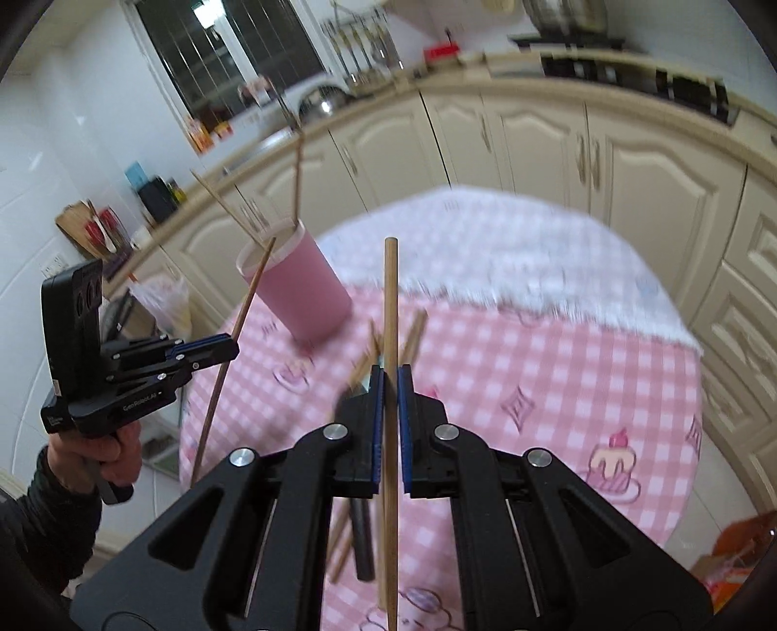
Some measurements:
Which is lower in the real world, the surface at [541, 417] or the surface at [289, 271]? The surface at [541, 417].
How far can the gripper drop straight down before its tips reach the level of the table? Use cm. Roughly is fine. 10cm.
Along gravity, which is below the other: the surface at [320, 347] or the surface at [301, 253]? The surface at [320, 347].
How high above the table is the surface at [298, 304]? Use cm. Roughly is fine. 5cm.
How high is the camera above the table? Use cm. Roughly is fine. 22cm.
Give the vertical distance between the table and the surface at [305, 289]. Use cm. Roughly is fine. 6cm.
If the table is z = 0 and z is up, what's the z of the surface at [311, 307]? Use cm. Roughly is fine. 4cm.
